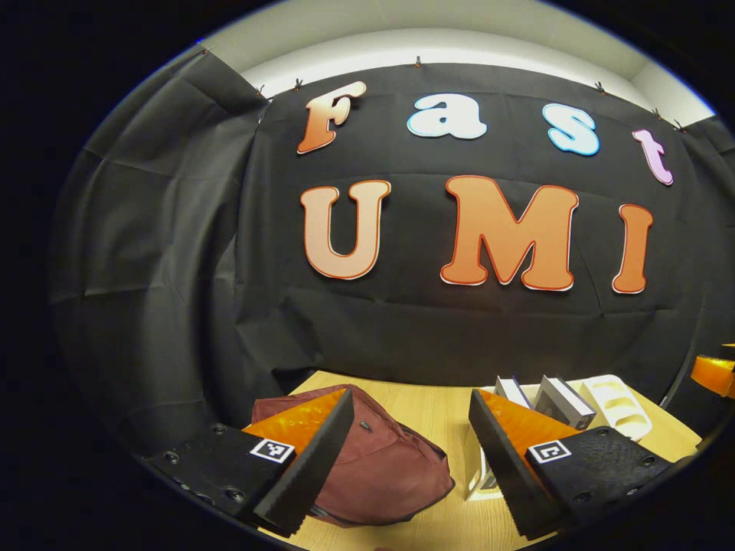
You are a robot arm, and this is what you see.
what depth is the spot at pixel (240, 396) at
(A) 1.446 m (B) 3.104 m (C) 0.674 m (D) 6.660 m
(C) 0.674 m
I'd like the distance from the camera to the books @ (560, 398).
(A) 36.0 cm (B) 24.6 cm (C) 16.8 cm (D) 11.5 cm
(B) 24.6 cm
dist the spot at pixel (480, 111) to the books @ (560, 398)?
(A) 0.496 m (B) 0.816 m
(B) 0.816 m
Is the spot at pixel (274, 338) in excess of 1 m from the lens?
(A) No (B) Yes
(A) No
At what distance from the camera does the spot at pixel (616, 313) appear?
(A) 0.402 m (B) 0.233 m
(A) 0.402 m
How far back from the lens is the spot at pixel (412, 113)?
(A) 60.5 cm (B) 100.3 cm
(A) 60.5 cm
